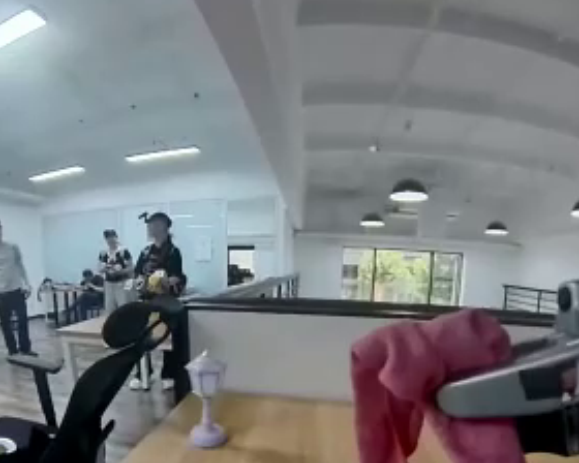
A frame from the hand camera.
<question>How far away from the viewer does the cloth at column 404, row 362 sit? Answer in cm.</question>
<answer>Around 17.9 cm.</answer>
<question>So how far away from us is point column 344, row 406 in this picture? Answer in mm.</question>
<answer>Around 731 mm.</answer>
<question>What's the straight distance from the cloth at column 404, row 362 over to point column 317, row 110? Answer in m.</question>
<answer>Around 5.230 m.</answer>
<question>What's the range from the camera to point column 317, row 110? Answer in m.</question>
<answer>Around 5.011 m.</answer>
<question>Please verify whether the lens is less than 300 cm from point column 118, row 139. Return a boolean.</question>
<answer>False</answer>
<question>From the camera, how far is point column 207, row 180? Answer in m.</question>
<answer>Around 5.687 m.</answer>
